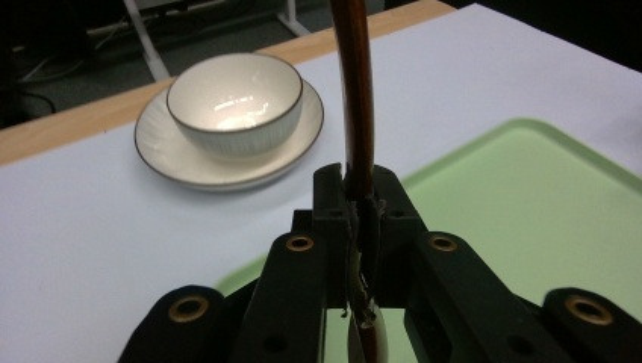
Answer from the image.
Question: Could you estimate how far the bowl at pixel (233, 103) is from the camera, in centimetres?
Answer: about 32.5 centimeters

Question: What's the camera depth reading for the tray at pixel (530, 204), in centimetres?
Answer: about 28.9 centimeters

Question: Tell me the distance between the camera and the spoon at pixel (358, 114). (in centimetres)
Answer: about 7.9 centimeters

